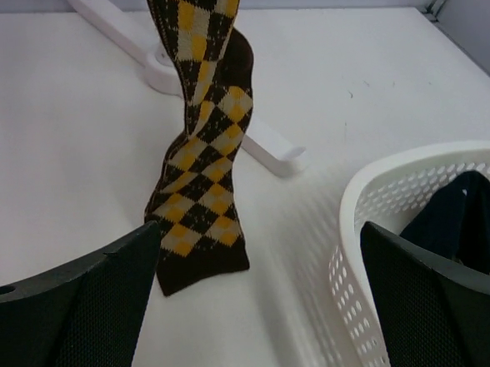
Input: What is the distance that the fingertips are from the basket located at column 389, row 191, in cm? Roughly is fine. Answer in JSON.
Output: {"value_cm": 15}
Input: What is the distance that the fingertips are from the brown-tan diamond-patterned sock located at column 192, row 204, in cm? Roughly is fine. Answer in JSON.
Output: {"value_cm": 13}
